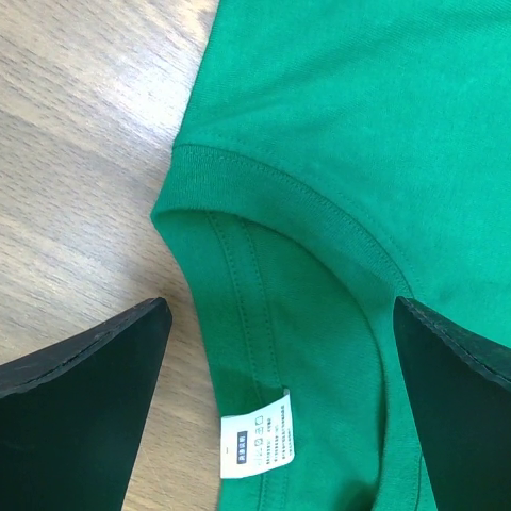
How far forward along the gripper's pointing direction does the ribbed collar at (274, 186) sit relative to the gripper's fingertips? Close to 3.4 centimetres.
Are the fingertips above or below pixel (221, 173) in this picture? In the picture, the fingertips are below pixel (221, 173).
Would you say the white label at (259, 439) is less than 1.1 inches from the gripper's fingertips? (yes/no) No
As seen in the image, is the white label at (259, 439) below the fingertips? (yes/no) Yes.
